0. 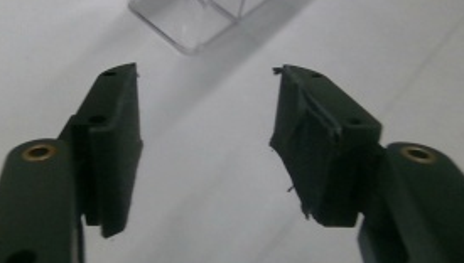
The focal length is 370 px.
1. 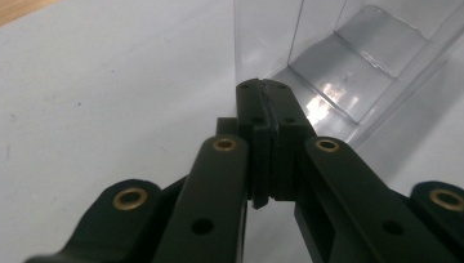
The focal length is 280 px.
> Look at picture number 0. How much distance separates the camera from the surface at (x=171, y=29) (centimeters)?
21.1 centimeters
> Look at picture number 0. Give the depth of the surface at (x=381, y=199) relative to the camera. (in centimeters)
8.2 centimeters
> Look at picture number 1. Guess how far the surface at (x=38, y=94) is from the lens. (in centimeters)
15.7 centimeters
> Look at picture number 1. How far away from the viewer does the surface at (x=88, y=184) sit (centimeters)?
13.3 centimeters
